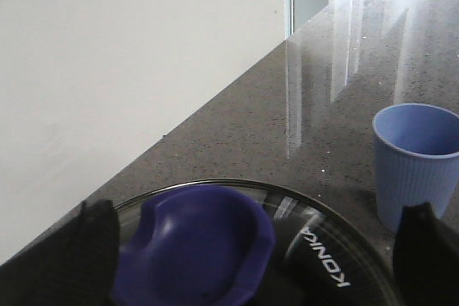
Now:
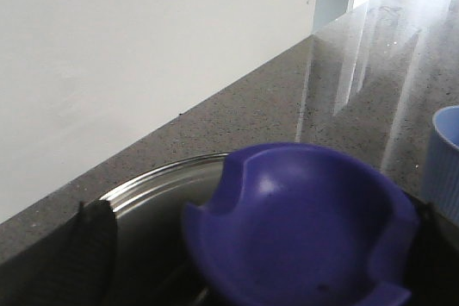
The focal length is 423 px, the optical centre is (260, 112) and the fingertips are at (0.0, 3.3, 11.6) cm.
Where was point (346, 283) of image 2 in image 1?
[219, 287]
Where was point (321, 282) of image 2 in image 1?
[204, 291]
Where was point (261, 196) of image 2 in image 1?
[168, 232]
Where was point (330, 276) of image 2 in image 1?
[211, 286]
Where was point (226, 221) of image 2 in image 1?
[142, 255]
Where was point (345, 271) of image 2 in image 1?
[221, 279]
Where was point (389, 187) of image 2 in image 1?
[259, 215]
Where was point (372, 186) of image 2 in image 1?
[248, 215]
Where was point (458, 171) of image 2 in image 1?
[396, 166]
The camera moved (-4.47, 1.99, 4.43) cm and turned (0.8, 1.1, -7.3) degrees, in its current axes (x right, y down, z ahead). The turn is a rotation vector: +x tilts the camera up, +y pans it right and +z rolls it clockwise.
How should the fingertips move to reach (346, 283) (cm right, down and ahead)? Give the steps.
Same point in image 1: (219, 287)
Lens distortion: small
Corrected for the turn = (219, 287) rotated by (-0.8, -1.1, 7.3) degrees = (188, 287)
Disparity in x = 188 - 346 = -158 px
Pixels from centre = 188 - 260 = -72 px
Depth = (focal length × move right - pixels from centre × move ahead) / disparity = (423 × (-4.47) - (-72) × 4.43) / (-158) = (-1890.81 - (-318.96)) / (-158) = -1571.85 / (-158) = 9.9 cm
Right of the camera = (x - centre x) × depth / focal length = (346 - 260) × 9.9 / 423 = 2.0 cm
Down from the camera = (y - centre y) × depth / focal length = (283 - 112) × 9.9 / 423 = 4.0 cm
From the fingertips = (right, down, depth) - fingertips = (2.0, 4.0, 9.9) - (0.0, 3.3, 11.6) = (2.0, 0.7, -1.7) cm
Between the fingers? maybe
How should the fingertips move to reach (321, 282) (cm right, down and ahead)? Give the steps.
Same point in image 1: (204, 291)
Lens distortion: small
Corrected for the turn = (204, 291) rotated by (-0.8, -1.1, 7.3) degrees = (172, 289)
Disparity in x = 172 - 321 = -149 px
Pixels from centre = 172 - 260 = -88 px
Depth = (focal length × move right - pixels from centre × move ahead) / disparity = (423 × (-4.47) - (-88) × 4.43) / (-149) = (-1890.81 - (-389.84)) / (-149) = -1500.97 / (-149) = 10.1 cm
Right of the camera = (x - centre x) × depth / focal length = (321 - 260) × 10.1 / 423 = 1.5 cm
Down from the camera = (y - centre y) × depth / focal length = (282 - 112) × 10.1 / 423 = 4.1 cm
From the fingertips = (right, down, depth) - fingertips = (1.5, 4.1, 10.1) - (0.0, 3.3, 11.6) = (1.5, 0.8, -1.5) cm
Between the fingers? yes
